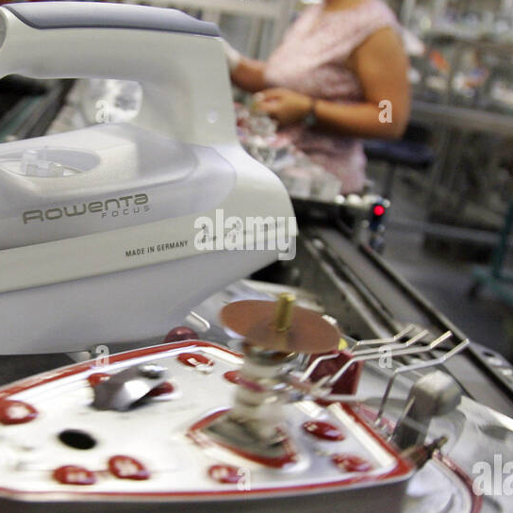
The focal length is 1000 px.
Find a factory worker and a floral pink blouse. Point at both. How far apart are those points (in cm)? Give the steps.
Factory worker: pixel (334, 41), depth ≈ 261.8 cm
Floral pink blouse: pixel (327, 77), depth ≈ 264.8 cm
Difference in the image plane ≈ 8.8 cm
Depth difference = 264.8 - 261.8 = 3.0 cm
Straight-line distance = √(difference in the image plane² + depth difference²) = √(8.8² + 3.0²) = 9.3 cm
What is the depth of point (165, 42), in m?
1.34
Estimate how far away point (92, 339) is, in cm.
129.7
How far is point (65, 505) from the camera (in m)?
0.85
